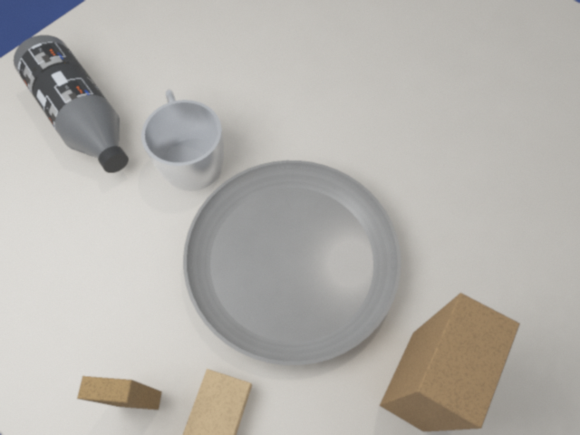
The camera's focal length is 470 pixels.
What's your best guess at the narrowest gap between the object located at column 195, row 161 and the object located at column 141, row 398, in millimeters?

215 mm.

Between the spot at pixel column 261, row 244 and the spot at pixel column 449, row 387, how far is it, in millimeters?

260 mm.

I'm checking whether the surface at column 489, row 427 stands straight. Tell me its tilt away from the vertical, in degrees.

90°.

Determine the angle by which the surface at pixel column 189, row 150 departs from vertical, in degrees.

90°.

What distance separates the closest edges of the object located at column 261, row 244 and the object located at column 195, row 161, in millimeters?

16 mm.

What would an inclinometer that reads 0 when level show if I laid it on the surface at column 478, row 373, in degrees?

0°.

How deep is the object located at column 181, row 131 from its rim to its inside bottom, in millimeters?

62 mm.

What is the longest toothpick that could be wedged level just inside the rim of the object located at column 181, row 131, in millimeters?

79 mm.

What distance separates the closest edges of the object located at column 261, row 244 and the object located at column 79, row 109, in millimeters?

103 mm.

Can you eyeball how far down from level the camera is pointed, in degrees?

65°.

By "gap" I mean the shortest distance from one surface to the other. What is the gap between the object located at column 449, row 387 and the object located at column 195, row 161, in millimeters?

274 mm.

